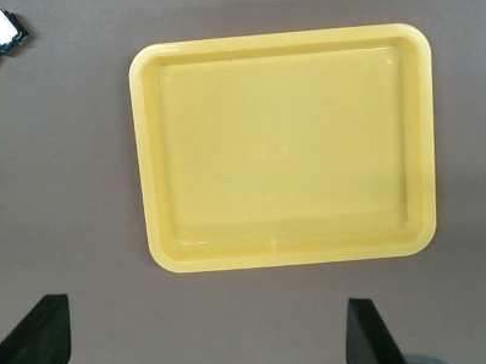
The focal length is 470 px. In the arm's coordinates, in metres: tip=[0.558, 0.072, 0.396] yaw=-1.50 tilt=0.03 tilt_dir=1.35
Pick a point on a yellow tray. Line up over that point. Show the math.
Yellow tray: at (285, 148)
Going straight down, the gripper lands at: (242, 151)
Offset right in the picture ≈ 0.050 m
Offset up in the picture ≈ 0.002 m
Picture right, in the arm's axes = (cos(yaw), sin(yaw)) = (cos(-1.50), sin(-1.50)) = (0.071, -0.997)
Picture up, in the arm's axes = (-sin(yaw), cos(yaw)) = (0.997, 0.071)
Move = offset right × picture right + offset up × picture up = 0.050 × (0.071, -0.997) + 0.002 × (0.997, 0.071) = (0.006, -0.050) m
New position = tip + move = (0.558, 0.072) + (0.006, -0.050) = (0.564, 0.022) m
Length of the move = √(0.006² + (-0.050)²) = 0.050 m
Lined up before moving (within 0.02 m)? 0.050 ≥ 0.02, so no
